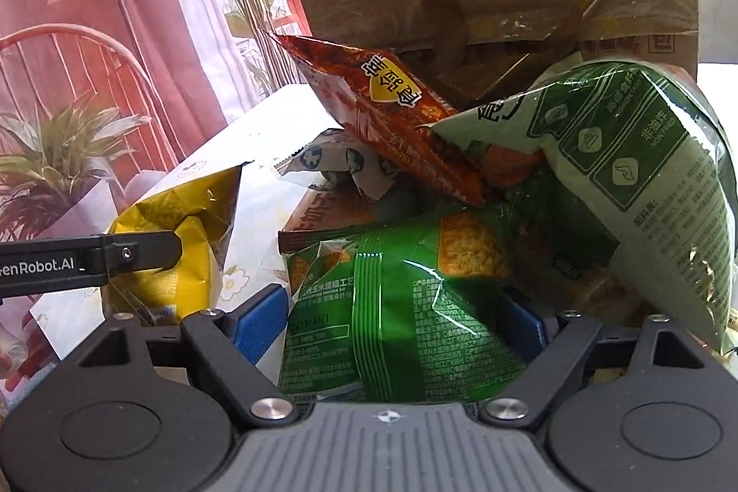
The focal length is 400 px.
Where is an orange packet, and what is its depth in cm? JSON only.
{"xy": [366, 88], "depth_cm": 18.2}
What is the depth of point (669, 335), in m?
0.071
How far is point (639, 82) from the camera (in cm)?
12.8
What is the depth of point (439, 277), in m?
0.124
